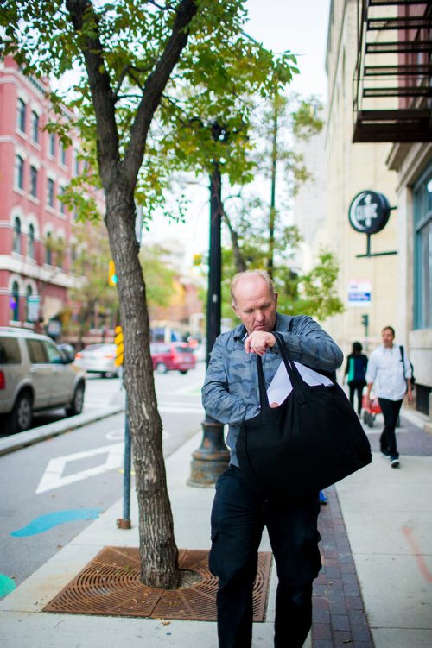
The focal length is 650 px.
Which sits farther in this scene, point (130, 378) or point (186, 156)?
point (186, 156)

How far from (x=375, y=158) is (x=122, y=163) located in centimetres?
2674

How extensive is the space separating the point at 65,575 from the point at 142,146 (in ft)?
10.4

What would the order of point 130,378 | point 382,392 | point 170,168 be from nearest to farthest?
1. point 130,378
2. point 170,168
3. point 382,392

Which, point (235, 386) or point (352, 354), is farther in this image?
point (352, 354)

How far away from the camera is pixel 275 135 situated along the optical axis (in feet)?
47.7

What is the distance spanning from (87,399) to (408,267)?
1023cm

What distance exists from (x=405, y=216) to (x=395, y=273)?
14090mm

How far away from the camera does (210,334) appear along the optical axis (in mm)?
8211

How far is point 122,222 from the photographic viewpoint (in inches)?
181

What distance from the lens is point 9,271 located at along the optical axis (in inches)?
1316

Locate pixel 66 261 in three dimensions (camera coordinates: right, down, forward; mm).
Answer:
(-9693, -4078, 41719)

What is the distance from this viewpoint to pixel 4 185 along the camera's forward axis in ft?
109

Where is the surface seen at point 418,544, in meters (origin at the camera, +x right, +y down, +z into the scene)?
(1.63, 1.77, 5.18)

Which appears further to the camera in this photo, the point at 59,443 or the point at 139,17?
the point at 59,443

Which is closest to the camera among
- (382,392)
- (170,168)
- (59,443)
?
(170,168)

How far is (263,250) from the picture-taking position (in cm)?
1728

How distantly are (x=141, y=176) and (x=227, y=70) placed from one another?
1.32m

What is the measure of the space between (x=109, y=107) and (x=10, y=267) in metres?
30.3

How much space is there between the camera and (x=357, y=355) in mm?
13266

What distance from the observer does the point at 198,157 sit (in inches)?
238

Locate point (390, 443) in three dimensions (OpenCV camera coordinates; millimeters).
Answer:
(2245, 1538, 8320)

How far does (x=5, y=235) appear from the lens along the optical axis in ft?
109
